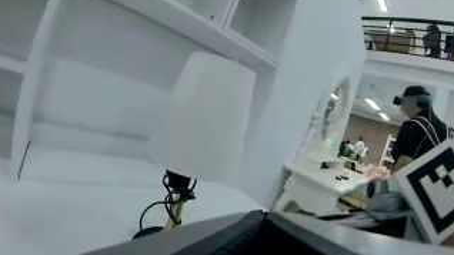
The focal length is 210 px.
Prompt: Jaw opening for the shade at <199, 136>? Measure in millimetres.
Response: 116

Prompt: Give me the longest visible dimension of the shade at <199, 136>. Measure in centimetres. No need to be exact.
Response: 17

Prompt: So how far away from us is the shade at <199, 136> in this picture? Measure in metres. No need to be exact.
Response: 0.29

